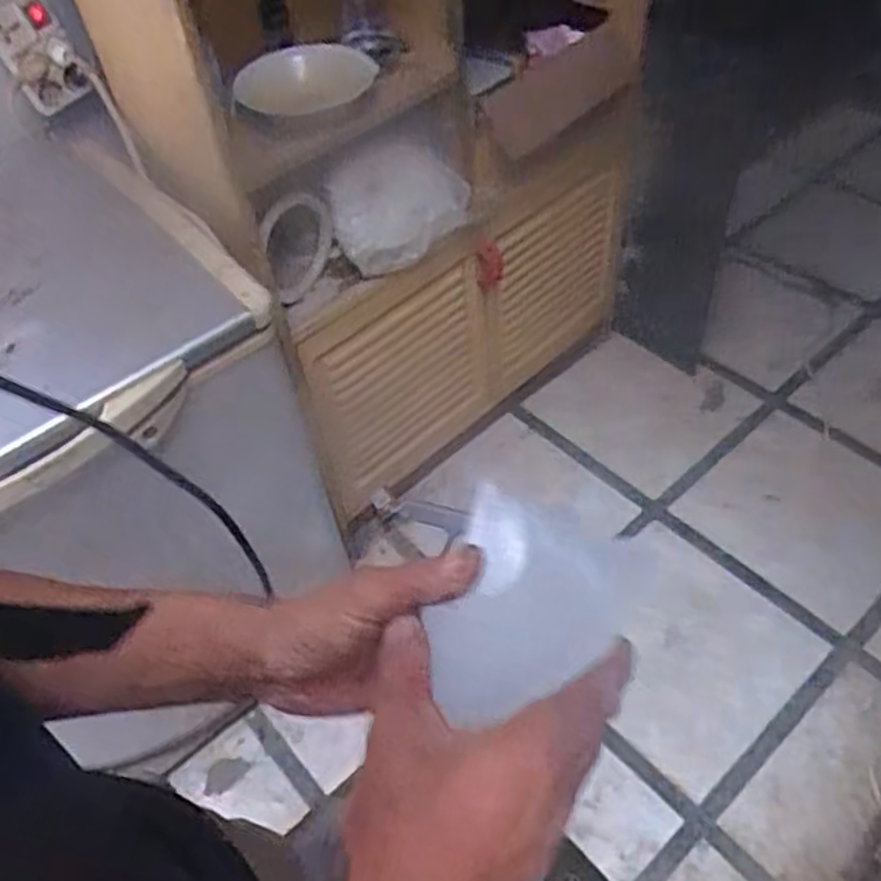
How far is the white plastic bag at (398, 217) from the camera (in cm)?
127.9
